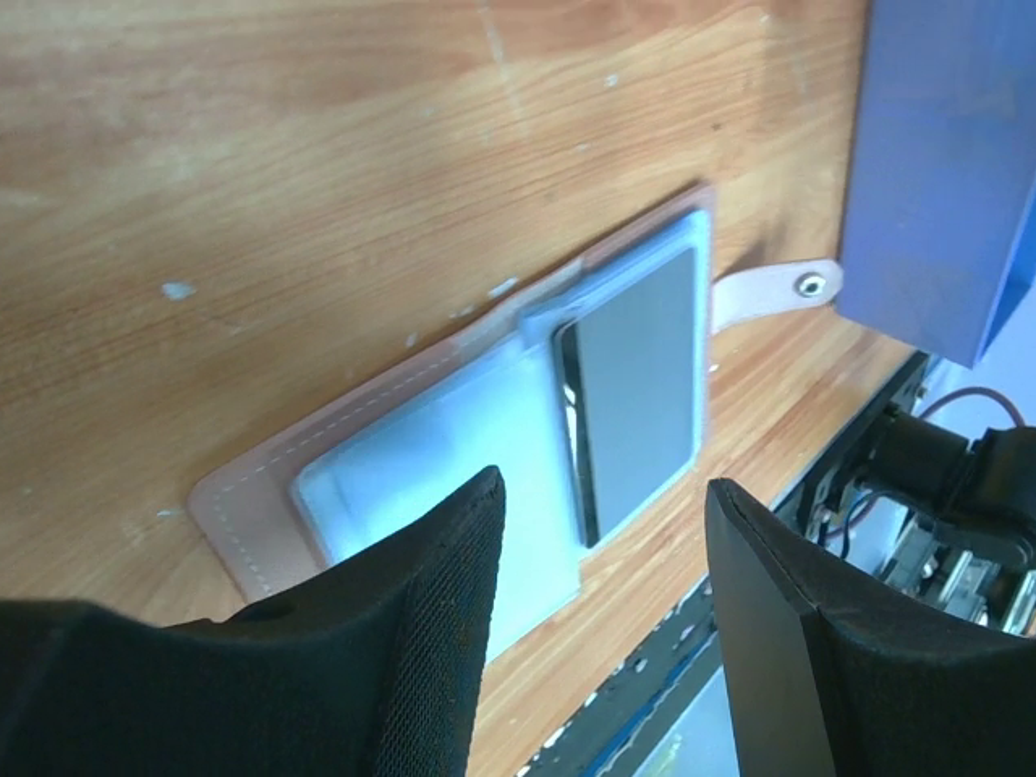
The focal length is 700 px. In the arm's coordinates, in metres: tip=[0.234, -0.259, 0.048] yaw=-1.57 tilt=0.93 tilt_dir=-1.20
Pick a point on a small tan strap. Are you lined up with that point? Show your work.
Small tan strap: pixel (756, 292)
Where the gripper would land if lowered straight down: (502, 425)
Offset right in the picture ≈ 0.122 m
Offset up in the picture ≈ -0.008 m (measured parallel to the ground, though from here the point appears above the landing spot)
Picture right, in the arm's axes = (cos(yaw), sin(yaw)) = (cos(-1.57), sin(-1.57)) = (0.001, -1.000)
Picture up, in the arm's axes = (-sin(yaw), cos(yaw)) = (1.000, 0.001)
Move = offset right · picture right + offset up · picture up = 0.122 · (0.001, -1.000) + (-0.008) · (1.000, 0.001) = (-0.008, -0.122) m
New position = tip + move = (0.234, -0.259) + (-0.008, -0.122) = (0.226, -0.381) m
Length of the move = √((-0.008)² + (-0.122)²) = 0.122 m
Lined up (within 0.02 m)? 0.122 ≥ 0.02, so no
